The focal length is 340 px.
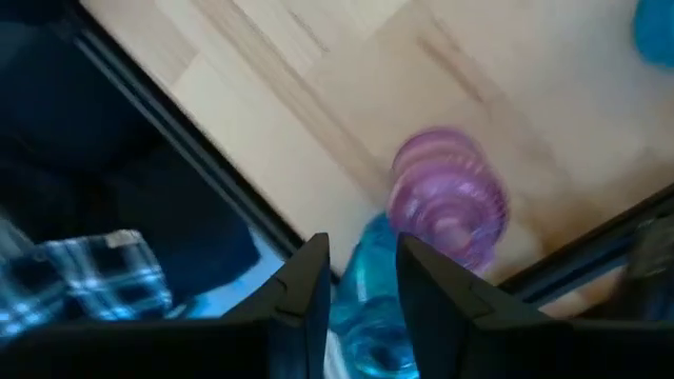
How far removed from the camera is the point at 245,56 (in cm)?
26.3

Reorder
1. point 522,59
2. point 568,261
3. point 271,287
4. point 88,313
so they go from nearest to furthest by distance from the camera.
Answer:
point 271,287, point 522,59, point 568,261, point 88,313

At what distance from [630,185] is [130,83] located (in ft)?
1.27

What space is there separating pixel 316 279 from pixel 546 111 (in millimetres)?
220

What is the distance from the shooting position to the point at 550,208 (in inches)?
9.52

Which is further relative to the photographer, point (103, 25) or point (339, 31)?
point (103, 25)

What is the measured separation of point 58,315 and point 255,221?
0.34 metres

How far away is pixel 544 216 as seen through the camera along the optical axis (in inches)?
9.61

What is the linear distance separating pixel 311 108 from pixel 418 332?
20.2cm

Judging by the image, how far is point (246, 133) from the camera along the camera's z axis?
28.4cm

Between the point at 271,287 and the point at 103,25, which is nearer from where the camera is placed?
the point at 271,287

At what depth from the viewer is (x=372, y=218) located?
279 millimetres

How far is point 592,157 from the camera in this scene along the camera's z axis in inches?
8.84

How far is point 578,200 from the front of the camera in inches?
9.26

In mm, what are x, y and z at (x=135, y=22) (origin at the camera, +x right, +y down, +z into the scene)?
(-164, -137, 278)

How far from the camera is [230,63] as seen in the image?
0.27 metres

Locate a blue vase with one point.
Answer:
[364, 305]

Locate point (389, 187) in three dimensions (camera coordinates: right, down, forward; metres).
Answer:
(0.041, -0.002, 0.267)

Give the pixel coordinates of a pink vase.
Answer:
[447, 205]
